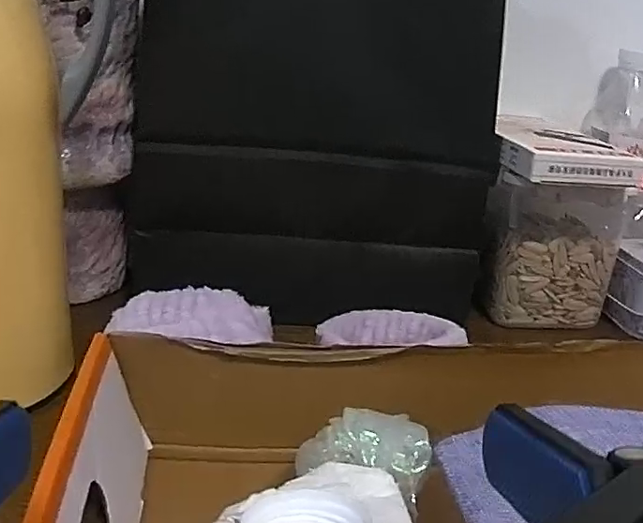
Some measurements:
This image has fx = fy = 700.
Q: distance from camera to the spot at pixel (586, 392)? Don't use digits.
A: thirty-six centimetres
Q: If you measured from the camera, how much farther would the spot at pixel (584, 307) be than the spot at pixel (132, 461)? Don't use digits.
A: twenty-three centimetres
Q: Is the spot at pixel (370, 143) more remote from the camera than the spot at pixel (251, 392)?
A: yes
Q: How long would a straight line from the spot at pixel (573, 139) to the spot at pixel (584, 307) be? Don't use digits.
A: thirteen centimetres
